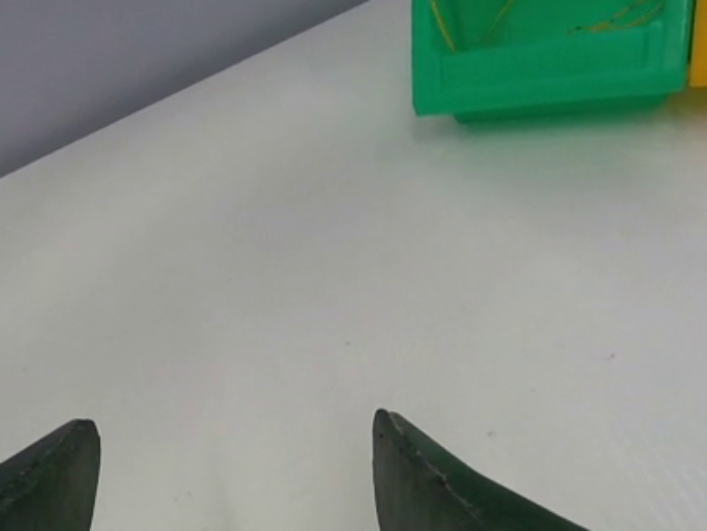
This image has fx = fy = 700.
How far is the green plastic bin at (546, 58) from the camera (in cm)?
30.0
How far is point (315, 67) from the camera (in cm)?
48.4
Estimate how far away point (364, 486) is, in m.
0.253
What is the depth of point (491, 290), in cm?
29.0
